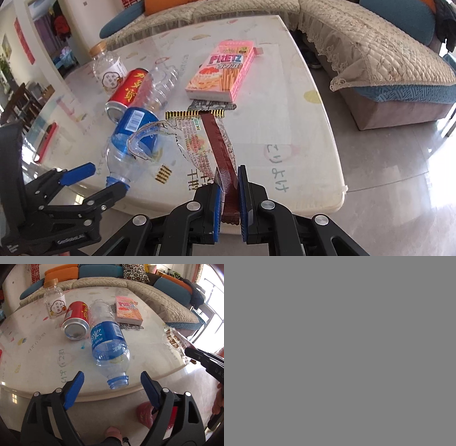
Operator: does the blue label at x=107, y=336 sit further than 20 centimetres away from the lens
Robot: no
Operator: Checking: how far is point x=165, y=404 from my camera right now? Round it. Answer in a sentence.
Robot: From the viewpoint of this photo, point x=165, y=404 is 5 centimetres away.
Operator: What is the distance between the camera and the pink snack box at x=128, y=310? Round it. Answer in a sentence.
Robot: The distance from the camera to the pink snack box at x=128, y=310 comes out to 26 centimetres.
Operator: Tell me the distance from the camera to point x=78, y=374. Round it. Answer in a sentence.
Robot: The camera is separated from point x=78, y=374 by 10 centimetres.
Operator: Figure out whether the red drink can at x=76, y=319 or point x=152, y=352 is nearer the camera. Answer in a sentence.
Robot: In this photo, of point x=152, y=352 and the red drink can at x=76, y=319, the one closer to the camera is the red drink can at x=76, y=319.
